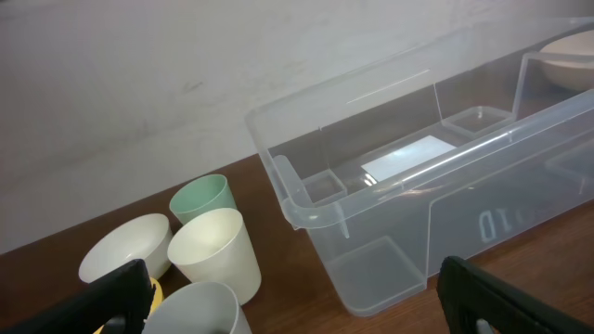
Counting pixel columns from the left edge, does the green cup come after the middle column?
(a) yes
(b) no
b

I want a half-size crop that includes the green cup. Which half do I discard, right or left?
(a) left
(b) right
b

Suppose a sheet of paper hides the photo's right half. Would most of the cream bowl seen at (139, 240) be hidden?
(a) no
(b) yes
a

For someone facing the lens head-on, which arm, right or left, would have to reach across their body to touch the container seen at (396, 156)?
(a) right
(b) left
a

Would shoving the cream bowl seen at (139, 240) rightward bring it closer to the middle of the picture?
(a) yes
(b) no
a

